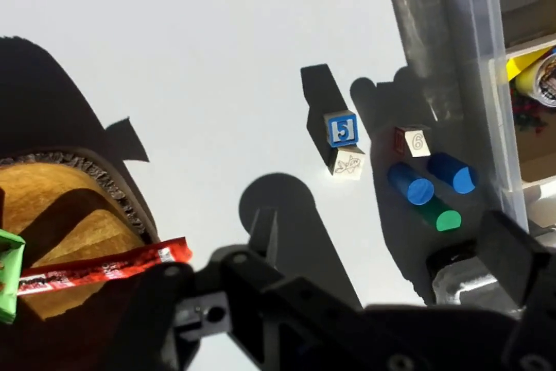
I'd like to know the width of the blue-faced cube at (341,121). 1.3 inches
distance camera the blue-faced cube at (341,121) 15.0 inches
